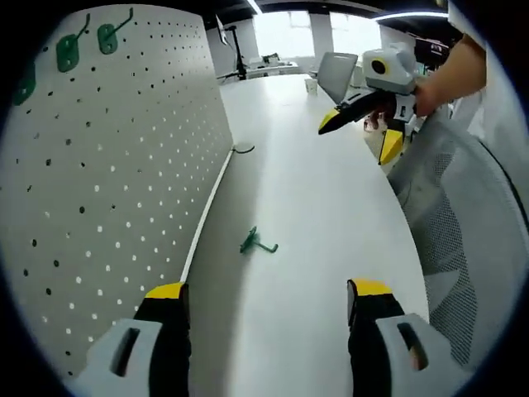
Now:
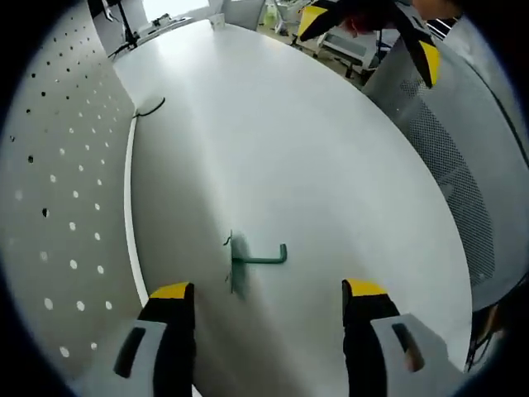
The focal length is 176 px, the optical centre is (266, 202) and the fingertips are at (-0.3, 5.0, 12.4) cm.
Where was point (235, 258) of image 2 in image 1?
[249, 238]
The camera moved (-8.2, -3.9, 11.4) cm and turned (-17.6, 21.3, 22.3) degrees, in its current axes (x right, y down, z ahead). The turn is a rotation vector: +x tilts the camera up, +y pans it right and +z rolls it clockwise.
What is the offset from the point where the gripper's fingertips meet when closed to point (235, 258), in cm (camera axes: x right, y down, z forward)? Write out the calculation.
In image 1: (249, 238)
Lens distortion: small
Corrected for the turn = (249, 238) rotated by (17.6, -21.3, -22.3) degrees = (186, 203)
Parallax in y = 203 - 258 = -55 px
Pixels from centre = 203 - 202 = 1 px
Depth = (focal length × move down - pixels from centre × move ahead) / parallax = (176 × (-3.9) - 1 × 11.4) / (-55) = (-686.4 - 11.4) / (-55) = -697.8 / (-55) = 12.7 cm
Right of the camera ≈ -2.4 cm
Down from the camera ≈ 4.3 cm
From the fingertips = (right, down, depth) - fingertips = (-2.4, 4.3, 12.7) - (-0.3, 5.0, 12.4) = (-2.1, -0.7, 0.3) cm
Between the fingers? maybe
